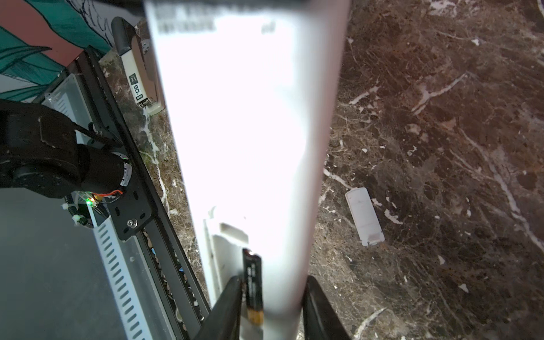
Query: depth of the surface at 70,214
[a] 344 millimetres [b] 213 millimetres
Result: a
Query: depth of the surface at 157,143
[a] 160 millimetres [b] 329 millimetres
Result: b
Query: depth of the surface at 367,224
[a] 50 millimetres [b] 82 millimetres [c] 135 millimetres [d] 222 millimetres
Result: d
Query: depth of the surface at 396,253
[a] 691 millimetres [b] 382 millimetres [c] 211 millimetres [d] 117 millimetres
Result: c
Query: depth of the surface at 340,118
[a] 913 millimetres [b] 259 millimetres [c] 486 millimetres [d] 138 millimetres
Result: b
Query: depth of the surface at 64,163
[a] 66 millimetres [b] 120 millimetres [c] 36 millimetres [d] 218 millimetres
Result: d
